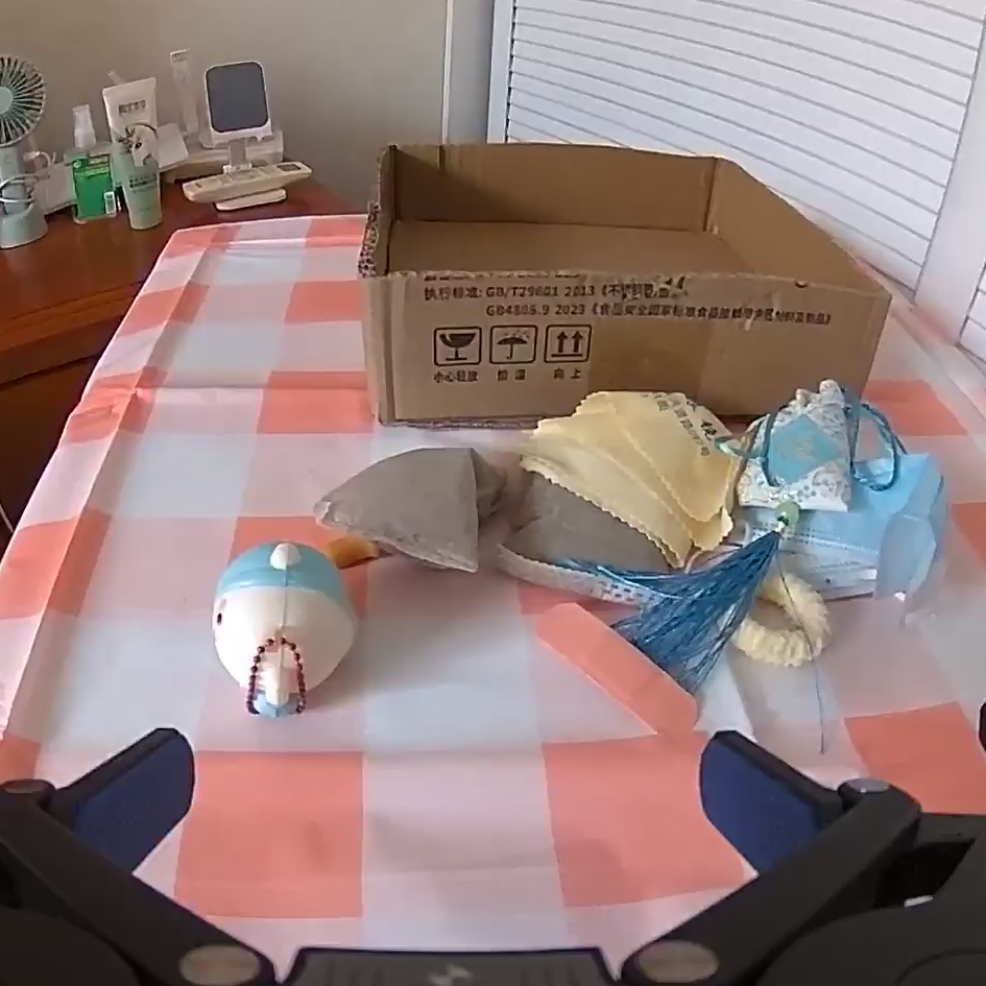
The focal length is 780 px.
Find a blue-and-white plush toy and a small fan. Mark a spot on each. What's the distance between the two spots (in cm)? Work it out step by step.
Blue-and-white plush toy: pixel (286, 622), depth ≈ 22.1 cm
Small fan: pixel (1, 94), depth ≈ 58.8 cm
Difference across the image ≈ 62.7 cm
Depth difference = 58.8 − 22.1 = 36.7 cm
Distance = √(difference across the image² + depth difference²) = √(62.7² + 36.7²) = 72.7 cm
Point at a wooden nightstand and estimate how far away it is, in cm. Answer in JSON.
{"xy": [25, 320], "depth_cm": 56.2}
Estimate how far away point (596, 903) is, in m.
0.197
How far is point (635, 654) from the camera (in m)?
0.257
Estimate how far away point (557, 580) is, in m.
0.279
